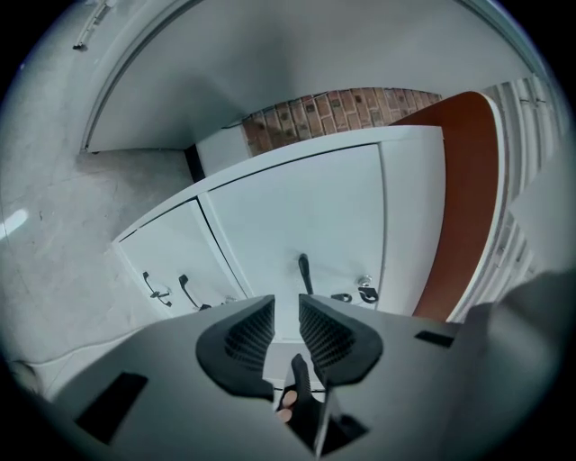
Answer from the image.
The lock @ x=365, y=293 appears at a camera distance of 0.144 meters.
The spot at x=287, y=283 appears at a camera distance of 0.165 meters.
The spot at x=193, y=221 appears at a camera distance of 0.143 meters.
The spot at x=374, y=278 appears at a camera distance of 0.147 meters.
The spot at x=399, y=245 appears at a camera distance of 0.120 meters.
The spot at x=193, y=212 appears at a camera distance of 0.137 meters.
